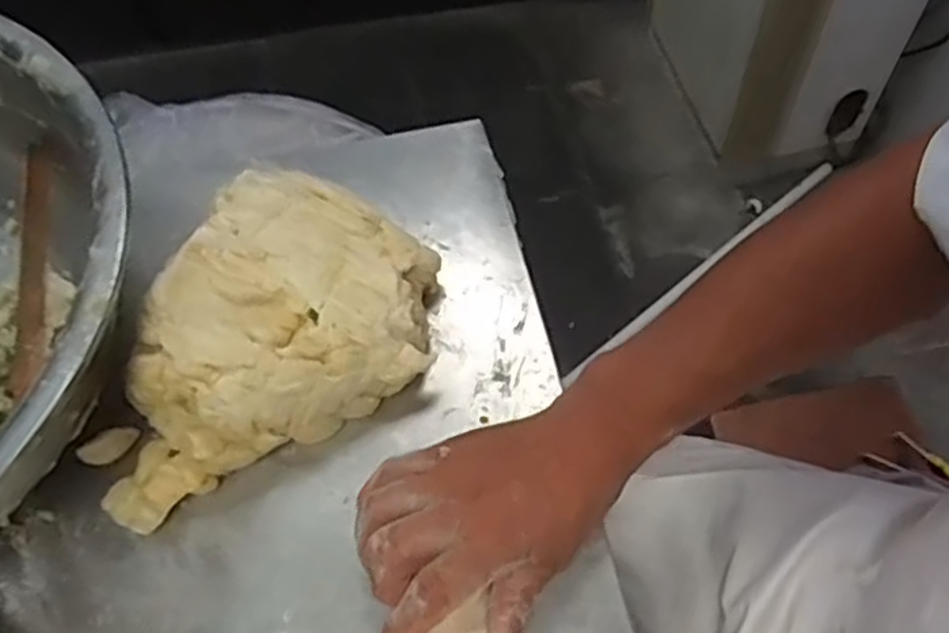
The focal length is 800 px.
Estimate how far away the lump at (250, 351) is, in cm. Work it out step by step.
Edge pixels: (108, 514), (436, 255)
Actual span: about 24.2 cm
Span in pixels = sqrt((436 - 108)^2 + (514 - 255)^2) = 418 px
Depth = focal length * actual span / span in pixels = 800 * 24.2 / 418 = 46.3 cm
